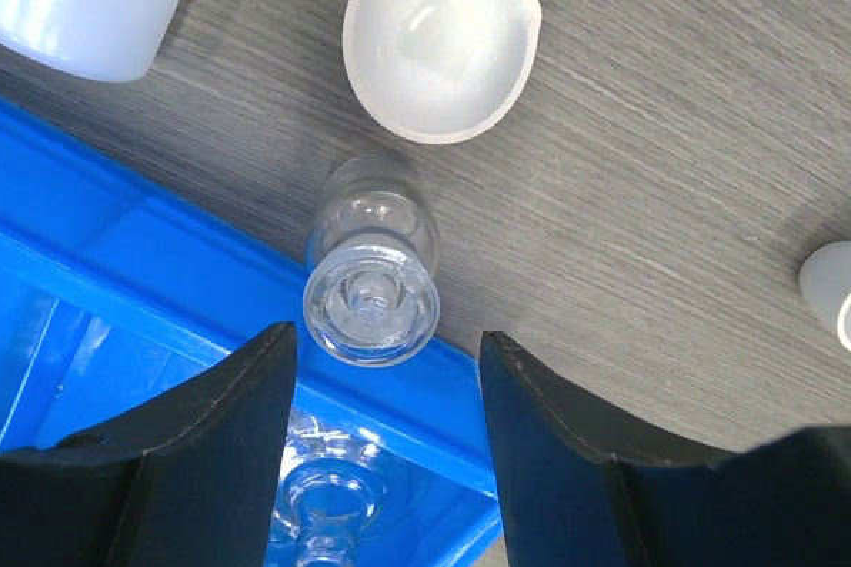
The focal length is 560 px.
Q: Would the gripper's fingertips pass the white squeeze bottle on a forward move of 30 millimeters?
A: no
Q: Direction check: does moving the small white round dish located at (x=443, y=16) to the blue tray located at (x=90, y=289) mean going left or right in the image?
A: left
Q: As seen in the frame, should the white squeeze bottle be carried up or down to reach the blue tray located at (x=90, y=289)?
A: down
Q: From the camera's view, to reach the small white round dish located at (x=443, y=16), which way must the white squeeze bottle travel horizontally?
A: right
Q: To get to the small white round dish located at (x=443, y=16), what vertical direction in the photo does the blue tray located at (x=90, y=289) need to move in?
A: up
